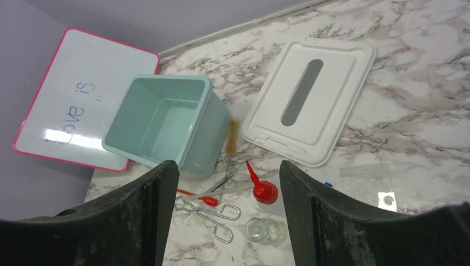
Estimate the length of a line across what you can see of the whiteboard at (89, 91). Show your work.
Physical size ≈ 40.8 cm
Edge pixels: (68, 161), (106, 39)
Size in the image = √((106 - 68)² + (161 - 39)²) = 128 px
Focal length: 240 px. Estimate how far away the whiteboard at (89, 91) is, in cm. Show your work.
Depth = focal length × physical size / size in the image = 240 × 40.8 / 128 = 76.5 cm
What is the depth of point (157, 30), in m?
0.816
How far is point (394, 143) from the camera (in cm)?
41.6
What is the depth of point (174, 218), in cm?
58.9
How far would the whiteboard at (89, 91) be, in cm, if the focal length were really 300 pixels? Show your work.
Depth = focal length × physical size / size in the image = 300 × 40.8 / 128 = 95.6 cm
